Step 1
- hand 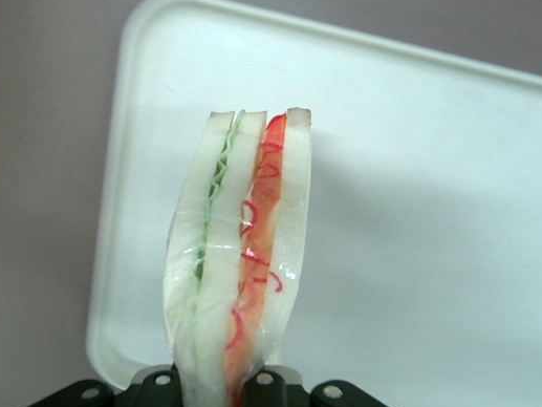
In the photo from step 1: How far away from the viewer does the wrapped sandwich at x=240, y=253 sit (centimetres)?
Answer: 14.1
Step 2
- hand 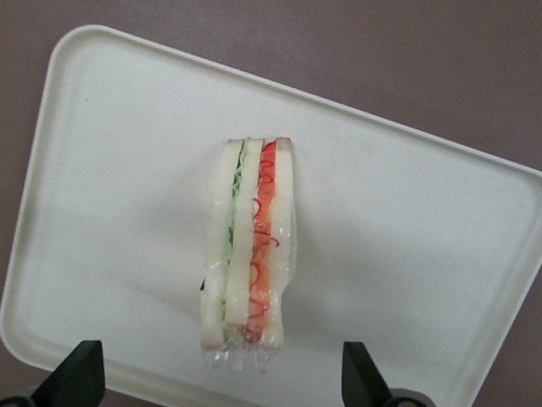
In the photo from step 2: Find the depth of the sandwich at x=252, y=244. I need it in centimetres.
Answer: 23.5
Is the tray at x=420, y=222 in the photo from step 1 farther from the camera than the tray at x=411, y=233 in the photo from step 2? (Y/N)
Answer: N
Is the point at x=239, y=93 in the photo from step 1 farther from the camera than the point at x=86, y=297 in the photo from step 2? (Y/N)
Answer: N
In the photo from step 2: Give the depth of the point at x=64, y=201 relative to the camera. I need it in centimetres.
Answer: 30.0
